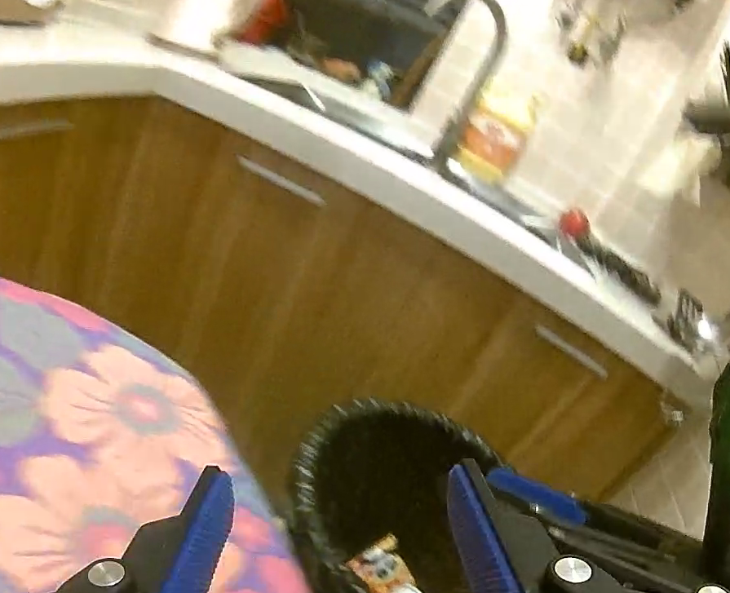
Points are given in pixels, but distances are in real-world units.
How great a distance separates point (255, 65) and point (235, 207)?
1.802 ft

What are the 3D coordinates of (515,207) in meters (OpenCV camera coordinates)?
(0.338, -0.204, 1.082)

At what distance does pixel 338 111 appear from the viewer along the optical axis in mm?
1070

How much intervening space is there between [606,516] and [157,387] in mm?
267

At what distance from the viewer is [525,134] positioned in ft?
3.586

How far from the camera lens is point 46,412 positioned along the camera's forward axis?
23.0cm

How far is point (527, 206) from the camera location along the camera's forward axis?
1148 mm

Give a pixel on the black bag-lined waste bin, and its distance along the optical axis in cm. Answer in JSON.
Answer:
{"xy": [344, 462], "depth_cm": 48.2}

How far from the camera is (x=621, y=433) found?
74.0 cm

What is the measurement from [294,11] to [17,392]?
1.279 m

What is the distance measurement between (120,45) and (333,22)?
650 mm

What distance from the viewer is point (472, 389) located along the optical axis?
0.772m

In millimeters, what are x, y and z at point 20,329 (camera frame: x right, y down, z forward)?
(-218, 15, 264)

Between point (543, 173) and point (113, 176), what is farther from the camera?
point (543, 173)

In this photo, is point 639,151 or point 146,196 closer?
point 146,196

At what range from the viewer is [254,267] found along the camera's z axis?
783mm

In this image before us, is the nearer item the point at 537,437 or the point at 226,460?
the point at 226,460

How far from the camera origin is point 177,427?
0.270 m
